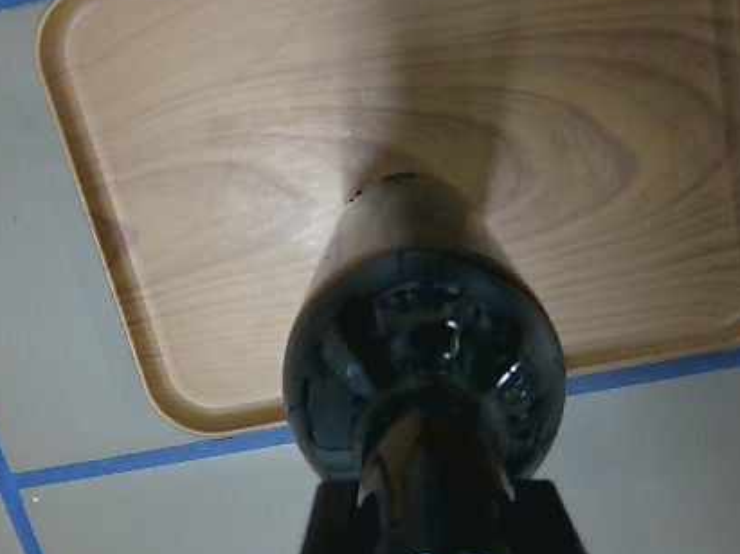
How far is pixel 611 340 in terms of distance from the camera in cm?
40.4

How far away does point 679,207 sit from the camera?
1.241 ft

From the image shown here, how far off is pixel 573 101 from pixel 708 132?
0.201ft

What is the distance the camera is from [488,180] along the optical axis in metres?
0.38

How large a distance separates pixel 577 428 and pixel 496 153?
149 millimetres

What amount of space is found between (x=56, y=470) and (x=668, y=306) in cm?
32.5

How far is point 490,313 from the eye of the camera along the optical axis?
0.20 metres

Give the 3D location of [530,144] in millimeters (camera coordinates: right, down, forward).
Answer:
(72, -60, 372)

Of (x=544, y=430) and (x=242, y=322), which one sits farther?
(x=242, y=322)

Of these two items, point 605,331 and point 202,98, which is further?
point 605,331

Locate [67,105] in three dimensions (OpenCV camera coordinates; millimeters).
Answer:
(-138, -78, 375)

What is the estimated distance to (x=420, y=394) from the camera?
0.601 feet

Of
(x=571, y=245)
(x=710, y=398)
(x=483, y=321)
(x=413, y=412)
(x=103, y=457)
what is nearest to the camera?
(x=413, y=412)

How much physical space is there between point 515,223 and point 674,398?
0.12m

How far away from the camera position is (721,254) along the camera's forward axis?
38.5 cm

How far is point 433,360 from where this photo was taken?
0.19 m

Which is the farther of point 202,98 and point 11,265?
point 11,265

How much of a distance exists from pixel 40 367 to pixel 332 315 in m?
0.27

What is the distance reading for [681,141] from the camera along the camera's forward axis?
368 millimetres

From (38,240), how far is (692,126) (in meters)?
0.31

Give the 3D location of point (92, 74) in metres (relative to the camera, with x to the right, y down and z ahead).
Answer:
(-0.125, -0.091, 0.371)

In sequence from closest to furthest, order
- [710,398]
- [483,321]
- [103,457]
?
[483,321] → [710,398] → [103,457]

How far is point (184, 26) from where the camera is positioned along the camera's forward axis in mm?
361
